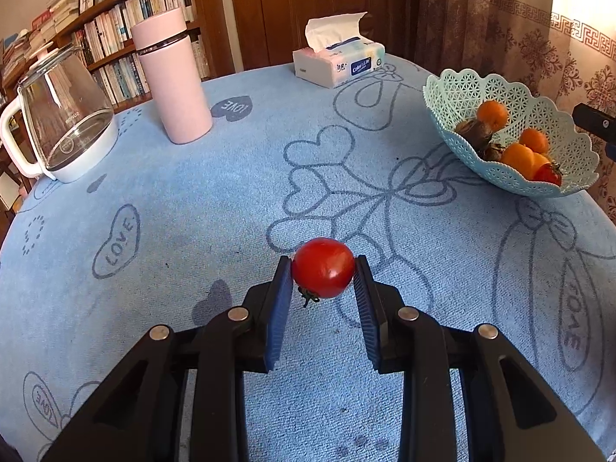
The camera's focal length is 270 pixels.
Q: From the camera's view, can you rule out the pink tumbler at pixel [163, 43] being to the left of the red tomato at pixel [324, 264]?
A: no
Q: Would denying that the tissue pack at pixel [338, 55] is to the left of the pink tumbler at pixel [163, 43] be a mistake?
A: no
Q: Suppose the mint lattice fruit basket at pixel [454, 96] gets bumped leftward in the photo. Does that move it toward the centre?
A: yes
